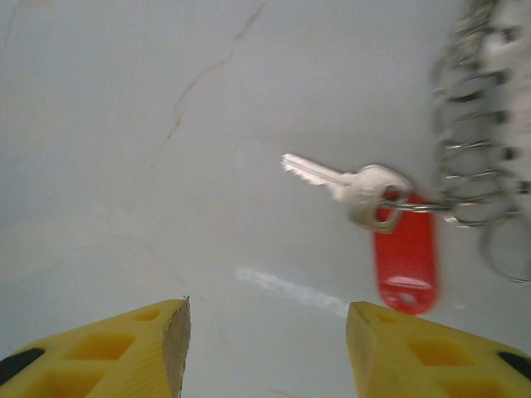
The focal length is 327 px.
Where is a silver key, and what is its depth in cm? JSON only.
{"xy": [344, 184], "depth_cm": 13.1}
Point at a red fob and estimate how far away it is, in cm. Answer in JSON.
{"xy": [405, 259], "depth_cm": 12.4}
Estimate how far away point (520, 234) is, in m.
0.106
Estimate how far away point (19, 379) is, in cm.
5.5
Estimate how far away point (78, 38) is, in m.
0.190
